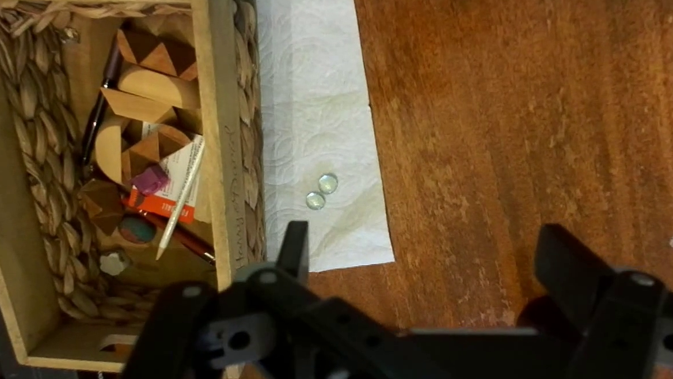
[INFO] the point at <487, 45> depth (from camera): 14 inches.
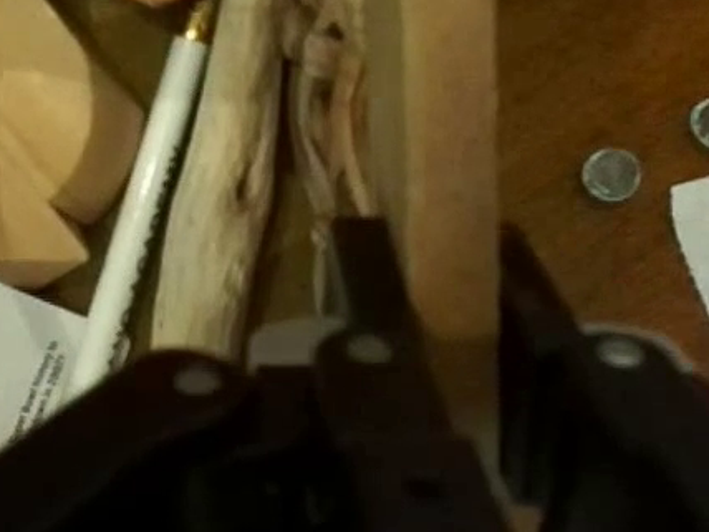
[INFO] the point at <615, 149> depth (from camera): 17 inches.
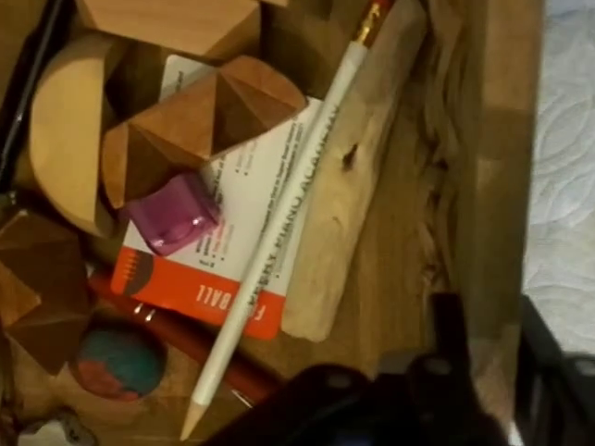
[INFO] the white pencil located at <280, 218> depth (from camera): 9 inches.
